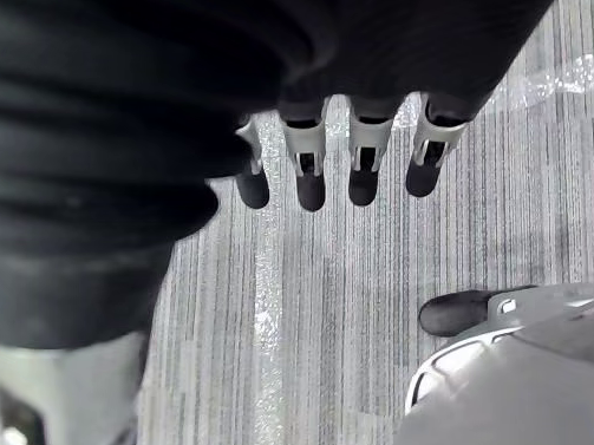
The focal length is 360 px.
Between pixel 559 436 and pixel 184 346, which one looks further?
pixel 184 346

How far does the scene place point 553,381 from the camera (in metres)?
0.100

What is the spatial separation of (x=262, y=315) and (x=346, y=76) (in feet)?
1.901

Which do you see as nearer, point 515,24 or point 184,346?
point 515,24

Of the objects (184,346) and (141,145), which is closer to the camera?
(141,145)

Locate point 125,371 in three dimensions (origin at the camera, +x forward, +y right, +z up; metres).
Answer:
(0.061, -0.030, -0.026)

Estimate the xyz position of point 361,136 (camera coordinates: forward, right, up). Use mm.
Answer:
(158, 28, 37)

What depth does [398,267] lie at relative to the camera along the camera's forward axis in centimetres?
56.5

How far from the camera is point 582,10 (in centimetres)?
55.6

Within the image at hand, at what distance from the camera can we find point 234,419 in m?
0.607

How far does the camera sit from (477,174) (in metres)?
0.561

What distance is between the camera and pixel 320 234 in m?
0.611

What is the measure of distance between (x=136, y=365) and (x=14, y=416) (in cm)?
1.9

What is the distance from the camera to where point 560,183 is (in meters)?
0.528

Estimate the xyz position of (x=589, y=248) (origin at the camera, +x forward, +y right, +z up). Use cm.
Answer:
(50.2, 42.6, -3.8)

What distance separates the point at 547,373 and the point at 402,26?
0.110m

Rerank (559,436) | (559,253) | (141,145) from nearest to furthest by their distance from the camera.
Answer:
(141,145), (559,436), (559,253)

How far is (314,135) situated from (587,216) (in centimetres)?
54.8

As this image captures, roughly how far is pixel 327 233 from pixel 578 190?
0.379m

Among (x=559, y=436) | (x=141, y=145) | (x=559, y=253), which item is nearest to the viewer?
(x=141, y=145)

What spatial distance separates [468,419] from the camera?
13.9cm

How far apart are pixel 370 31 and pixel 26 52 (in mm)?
50

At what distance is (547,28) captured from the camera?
0.567m
